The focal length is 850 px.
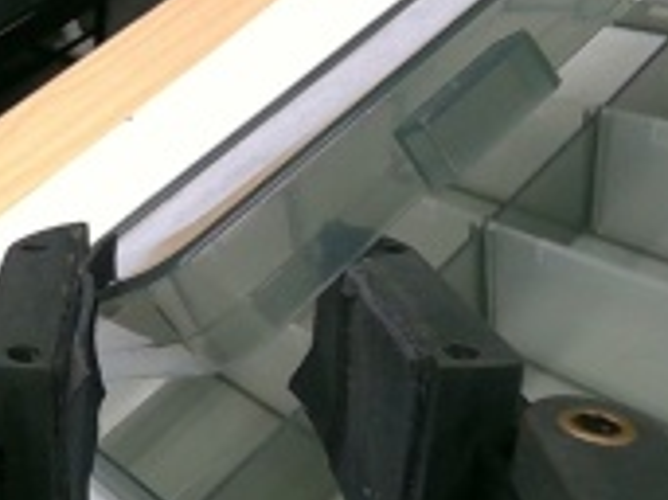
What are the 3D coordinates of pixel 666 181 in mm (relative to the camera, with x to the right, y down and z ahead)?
(79, -16, 231)

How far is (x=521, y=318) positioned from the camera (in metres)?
0.217

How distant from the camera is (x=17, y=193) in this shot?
1.156 feet

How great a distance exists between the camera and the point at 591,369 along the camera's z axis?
21.3cm

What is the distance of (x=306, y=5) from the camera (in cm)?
38.1

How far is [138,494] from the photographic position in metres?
0.162

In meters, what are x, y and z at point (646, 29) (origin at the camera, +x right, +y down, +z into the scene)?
(0.085, -0.061, 0.265)

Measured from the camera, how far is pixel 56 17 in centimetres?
107.4

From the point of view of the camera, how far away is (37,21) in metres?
1.053

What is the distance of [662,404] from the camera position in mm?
206

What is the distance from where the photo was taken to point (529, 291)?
8.19 inches
